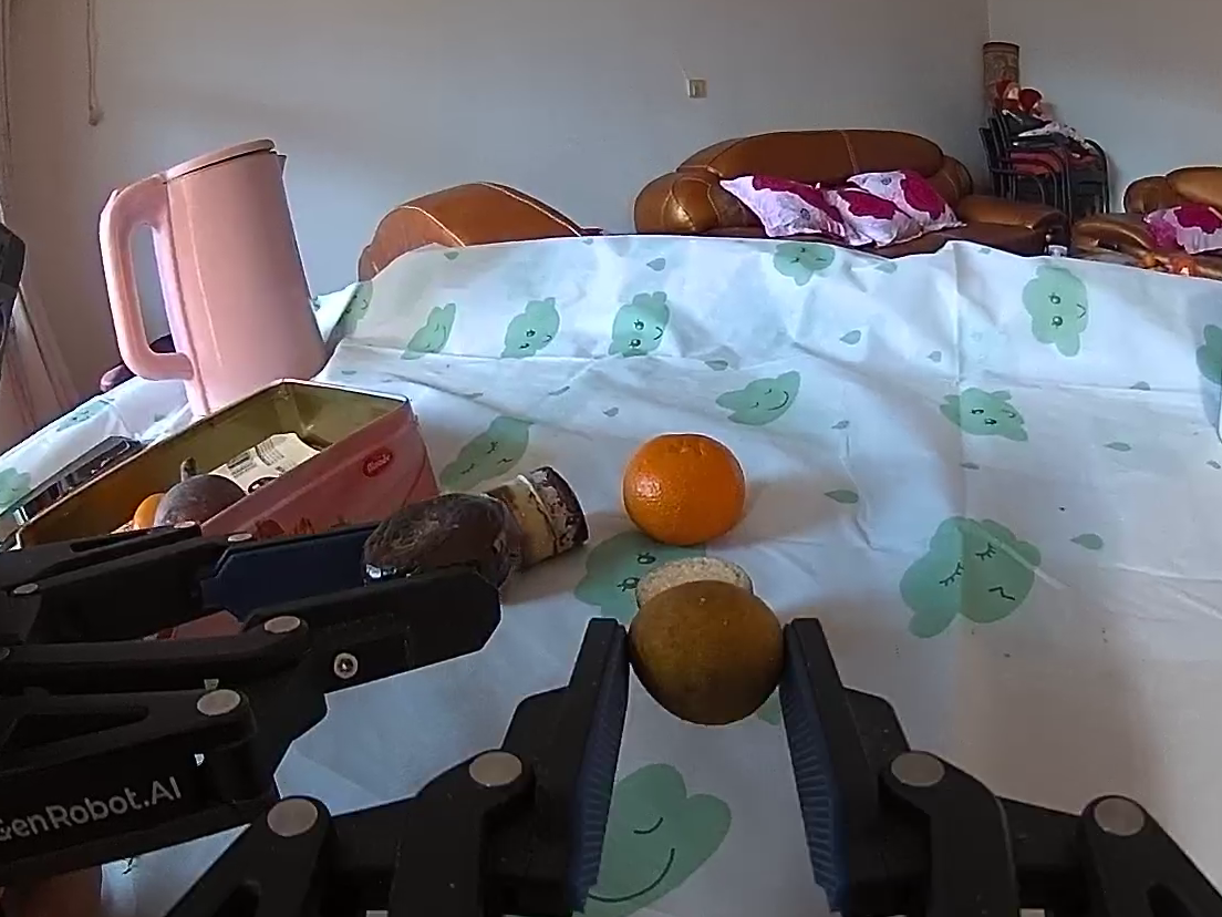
Q: Which way would a fan aimed from the pink kettle at <219, 213> at the large orange at <680, 483> push the air, right or left as seen by the camera?
A: Right
Q: Which side of the large orange at <680, 483>, right or left, should a spoon go if it must sit between the large orange at <680, 483> and the pink kettle at <219, 213> in the picture?
A: Left
Q: First claim: the large orange at <680, 483> is closer to the camera than the brownish-yellow fruit at <704, 642>. Second claim: the brownish-yellow fruit at <704, 642> is closer to the camera than the large orange at <680, 483>. Which should be rejected, the second claim or the first claim?
A: The first claim
Q: In 'the pink kettle at <219, 213> is ___ the camera than the brownish-yellow fruit at <704, 642>', which phrase, closer to or farther from, would make the sentence wrong?
A: Closer to
